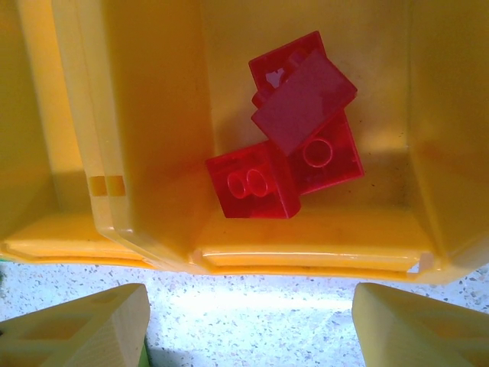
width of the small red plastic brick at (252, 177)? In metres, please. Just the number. 0.031
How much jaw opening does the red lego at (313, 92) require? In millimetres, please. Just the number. 21
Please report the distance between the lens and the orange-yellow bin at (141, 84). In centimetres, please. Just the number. 10.5
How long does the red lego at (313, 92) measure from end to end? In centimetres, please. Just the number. 3.1
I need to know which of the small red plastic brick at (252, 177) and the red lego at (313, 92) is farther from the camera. small red plastic brick
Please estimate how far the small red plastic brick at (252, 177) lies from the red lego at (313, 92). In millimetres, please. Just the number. 46
